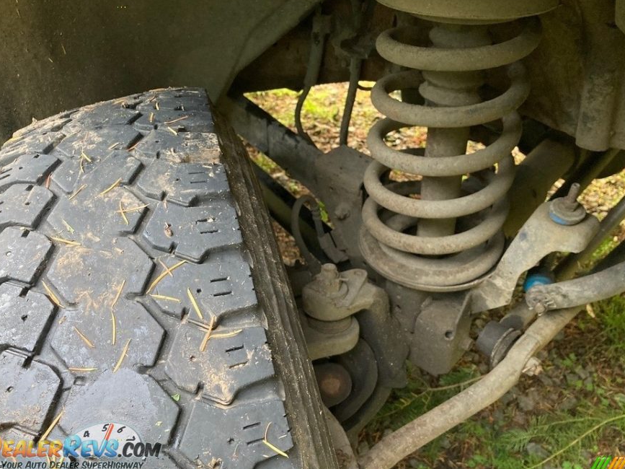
Please estimate how far the suspension coil at x=451, y=106 lies from the rusty metal bracket at x=530, y=254. Approx. 17.8 centimeters.
